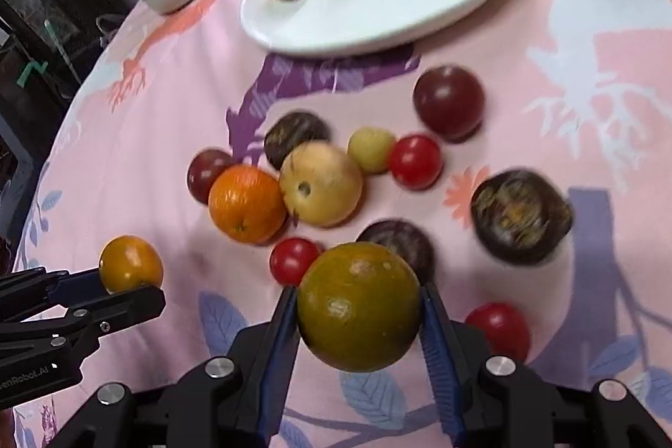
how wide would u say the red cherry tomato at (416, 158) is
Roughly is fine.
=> 1 in
